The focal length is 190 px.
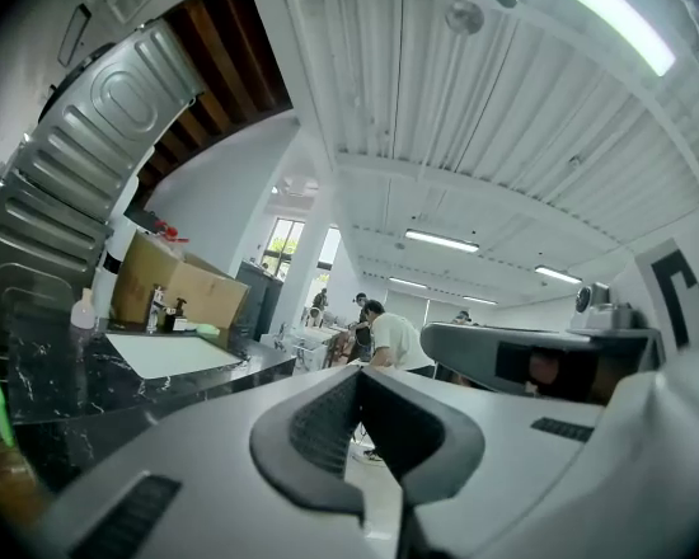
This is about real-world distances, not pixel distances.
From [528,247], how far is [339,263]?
3.91 meters

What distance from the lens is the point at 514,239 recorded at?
243.9 centimetres

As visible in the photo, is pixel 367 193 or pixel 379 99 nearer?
pixel 379 99

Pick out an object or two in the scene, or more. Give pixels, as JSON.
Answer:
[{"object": "white bottle", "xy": [83, 311]}]

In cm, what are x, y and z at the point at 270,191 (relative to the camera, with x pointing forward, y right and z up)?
(144.4, -65.7, 72.0)

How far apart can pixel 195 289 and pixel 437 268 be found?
4421mm

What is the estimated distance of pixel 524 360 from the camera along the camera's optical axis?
6.4 centimetres

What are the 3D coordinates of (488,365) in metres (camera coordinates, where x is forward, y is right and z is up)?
(0.080, 0.070, -0.044)

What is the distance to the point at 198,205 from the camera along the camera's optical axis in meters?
1.43

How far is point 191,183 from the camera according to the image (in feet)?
5.02

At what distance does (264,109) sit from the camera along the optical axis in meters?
1.41

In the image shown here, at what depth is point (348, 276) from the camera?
474.0 cm

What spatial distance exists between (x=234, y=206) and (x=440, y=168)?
209.7 centimetres

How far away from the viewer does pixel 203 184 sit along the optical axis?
4.894 ft

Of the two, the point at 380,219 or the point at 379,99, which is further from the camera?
the point at 380,219

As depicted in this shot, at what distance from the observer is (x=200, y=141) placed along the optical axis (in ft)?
4.47

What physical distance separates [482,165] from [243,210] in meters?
2.33

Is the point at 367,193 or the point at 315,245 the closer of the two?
the point at 315,245
